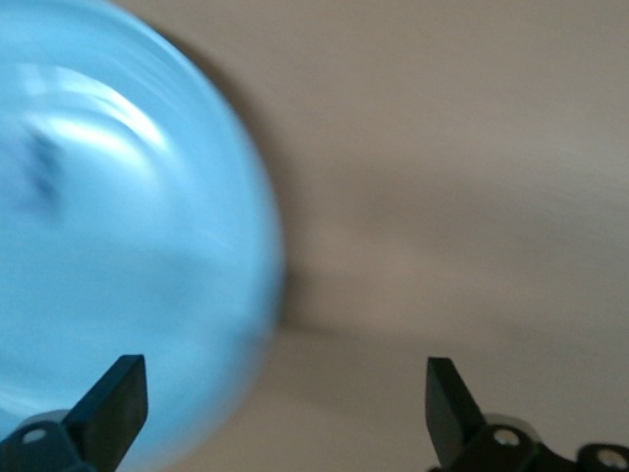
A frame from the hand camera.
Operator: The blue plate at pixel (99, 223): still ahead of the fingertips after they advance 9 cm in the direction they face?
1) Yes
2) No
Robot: 2
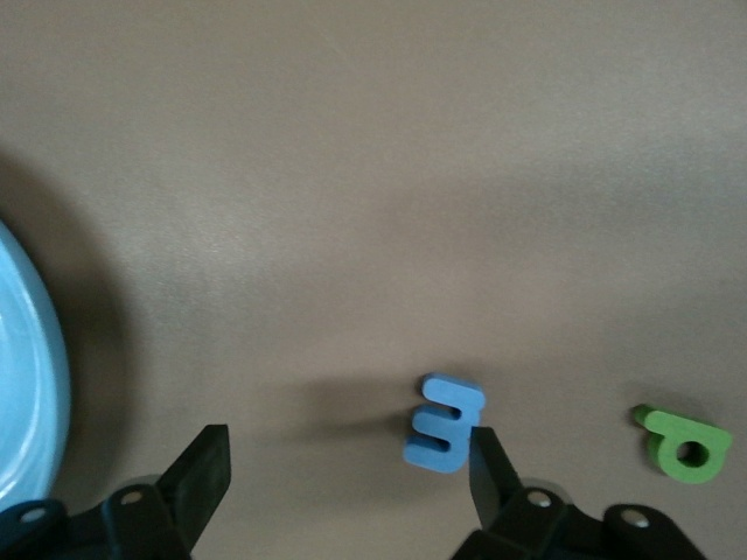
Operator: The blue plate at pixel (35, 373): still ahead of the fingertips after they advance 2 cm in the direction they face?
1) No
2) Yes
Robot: 1
